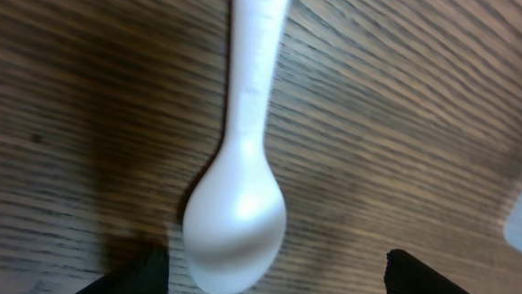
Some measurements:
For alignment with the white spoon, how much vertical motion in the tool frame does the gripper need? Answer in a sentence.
In the wrist camera image, the vertical offset of the white spoon from the gripper's pointing line is 0.4 inches up.

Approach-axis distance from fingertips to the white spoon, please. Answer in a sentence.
Measured along the approach axis, the fingertips are short of the white spoon by 0.3 inches.

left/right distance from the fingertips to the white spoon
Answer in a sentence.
Centering the tool tip on the white spoon calls for a sideways translation of 0.5 inches left.

